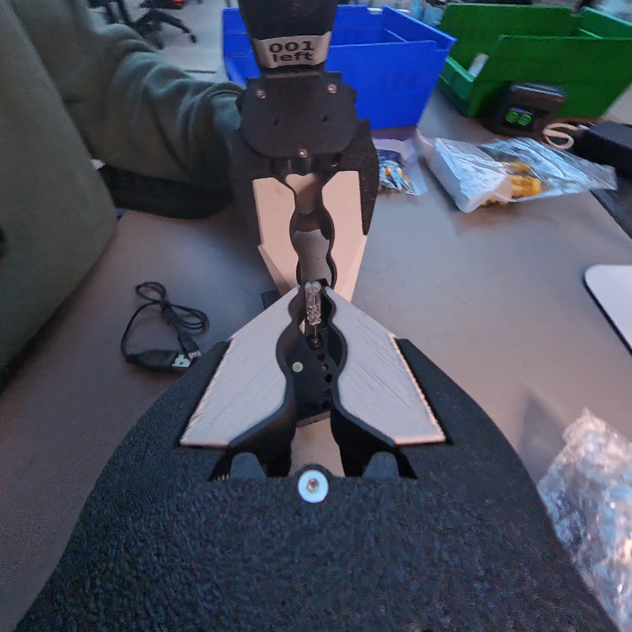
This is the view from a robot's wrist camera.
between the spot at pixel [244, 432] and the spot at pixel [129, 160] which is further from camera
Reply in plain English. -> Looks like the spot at pixel [129, 160].
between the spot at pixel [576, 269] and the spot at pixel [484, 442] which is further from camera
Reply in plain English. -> Looks like the spot at pixel [576, 269].
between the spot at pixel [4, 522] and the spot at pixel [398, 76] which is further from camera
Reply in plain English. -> Looks like the spot at pixel [398, 76].
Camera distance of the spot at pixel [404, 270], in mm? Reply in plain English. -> Looks like 266 millimeters.
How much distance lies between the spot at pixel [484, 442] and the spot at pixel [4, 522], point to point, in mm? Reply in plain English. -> Approximately 249 millimeters.
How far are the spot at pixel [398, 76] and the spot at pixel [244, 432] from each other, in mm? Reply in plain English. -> The distance is about 489 millimeters.
